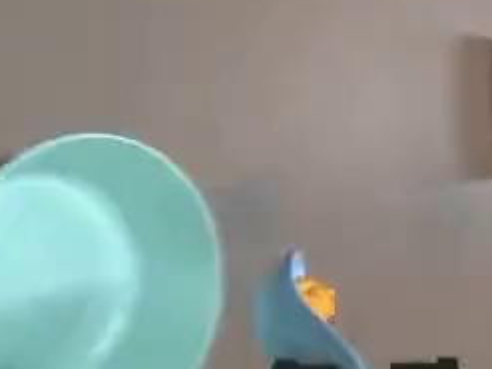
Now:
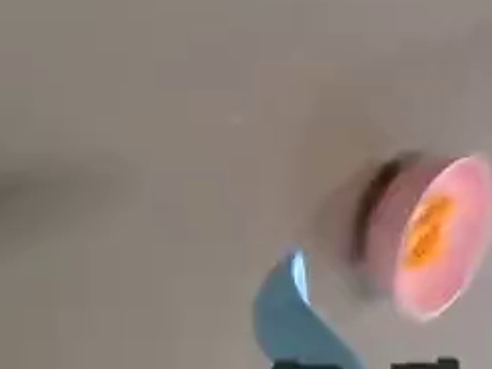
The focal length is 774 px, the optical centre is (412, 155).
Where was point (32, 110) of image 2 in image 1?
[369, 361]
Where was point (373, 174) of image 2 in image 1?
out of view
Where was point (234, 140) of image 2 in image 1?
out of view
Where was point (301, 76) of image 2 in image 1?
out of view
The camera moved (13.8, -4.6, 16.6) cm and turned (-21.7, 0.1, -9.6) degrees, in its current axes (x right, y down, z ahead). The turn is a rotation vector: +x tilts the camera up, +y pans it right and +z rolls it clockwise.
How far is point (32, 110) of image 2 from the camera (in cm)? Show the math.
Same point in image 1: (369, 361)
Lens distortion: small
Corrected for the turn = (369, 361) rotated by (21.7, -0.1, 9.6) degrees = (360, 54)
Shift in x = 360 − 32 = 328 px
Pixels from centre = 360 − 412 = -52 px
Depth = (focal length × move right − pixels from centre × move ahead) ÷ shift = (774 × 13.8 − (-52) × 16.6) ÷ 328 = (10681.2 − (-863.2)) ÷ 328 = 11544.4 ÷ 328 = 35.2 cm
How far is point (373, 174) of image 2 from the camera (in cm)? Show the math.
Same point in image 1: out of view, so can't triangulate
Depth by eye ≈ 60.7 cm
